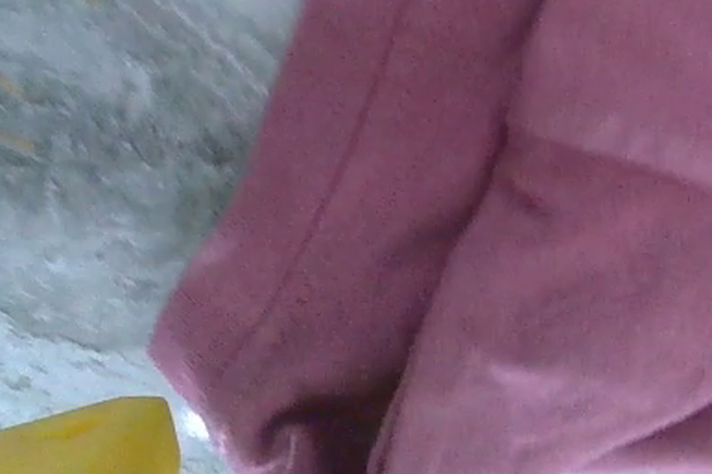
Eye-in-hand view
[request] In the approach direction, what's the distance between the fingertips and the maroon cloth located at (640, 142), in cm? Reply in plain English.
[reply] In the gripper's forward direction, the gap from the tips to the maroon cloth located at (640, 142) measures 5.0 cm.
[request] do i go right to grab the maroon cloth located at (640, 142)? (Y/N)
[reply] Y
